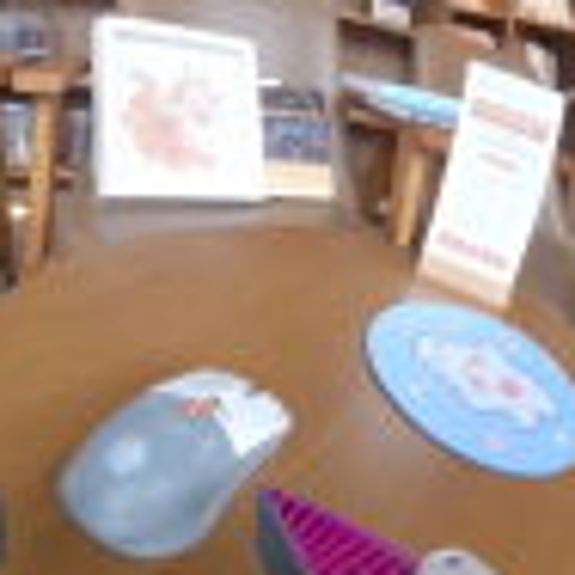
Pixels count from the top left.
What's the camera's distance to the spot at [39, 3]? Tell me briefly.
=> 166.5 cm, roughly.
What's the camera's distance to the spot at [437, 345]? Tell me briefly.
=> 41.7 cm, roughly.
What's the camera's distance to the spot at [425, 376]? Tell me briefly.
=> 37.6 cm, roughly.
What's the camera's distance to the spot at [388, 467]? Tell me briefly.
=> 29.1 cm, roughly.
What's the camera's distance to the spot at [449, 253]? Tell me briefly.
=> 53.6 cm, roughly.
What's the camera's distance to the spot at [541, 363]? Tell me briefly.
=> 43.0 cm, roughly.
